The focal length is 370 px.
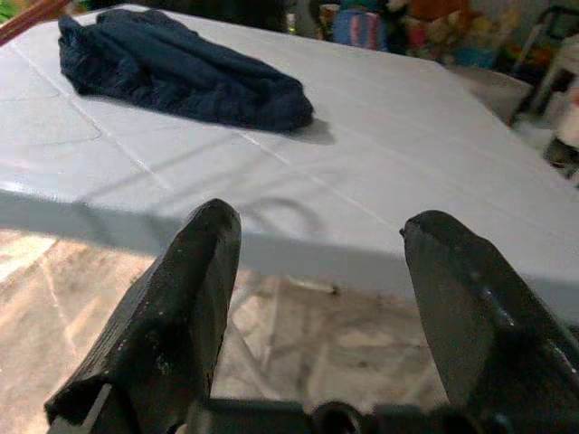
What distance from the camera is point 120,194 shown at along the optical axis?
10.48 inches

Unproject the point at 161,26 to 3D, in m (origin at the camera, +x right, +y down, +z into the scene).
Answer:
(-0.164, -0.240, 0.468)

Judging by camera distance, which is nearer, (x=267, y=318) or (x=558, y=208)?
(x=558, y=208)

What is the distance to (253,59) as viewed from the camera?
43.7cm

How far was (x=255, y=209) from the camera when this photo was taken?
0.276 metres

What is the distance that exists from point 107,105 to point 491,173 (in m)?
0.427

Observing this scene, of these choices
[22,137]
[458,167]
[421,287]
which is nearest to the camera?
[421,287]

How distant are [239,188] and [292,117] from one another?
132 millimetres

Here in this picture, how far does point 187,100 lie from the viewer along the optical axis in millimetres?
403

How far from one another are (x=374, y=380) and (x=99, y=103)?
0.932m

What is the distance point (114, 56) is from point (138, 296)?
1.442 ft

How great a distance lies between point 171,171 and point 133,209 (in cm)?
6.0

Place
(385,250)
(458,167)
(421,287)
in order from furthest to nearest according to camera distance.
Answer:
(458,167)
(385,250)
(421,287)

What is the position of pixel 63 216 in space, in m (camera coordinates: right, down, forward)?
(-0.157, 0.002, 0.254)

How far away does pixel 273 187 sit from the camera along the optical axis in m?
0.306

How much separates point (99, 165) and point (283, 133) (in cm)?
18.7

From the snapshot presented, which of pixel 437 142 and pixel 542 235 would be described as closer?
pixel 542 235

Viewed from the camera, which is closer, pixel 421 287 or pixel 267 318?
pixel 421 287

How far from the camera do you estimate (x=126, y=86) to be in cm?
40.5

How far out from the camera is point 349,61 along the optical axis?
75.4 centimetres

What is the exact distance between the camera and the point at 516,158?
454 millimetres

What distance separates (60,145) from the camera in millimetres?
313

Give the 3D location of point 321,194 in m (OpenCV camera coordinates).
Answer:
(0.027, -0.015, 0.308)
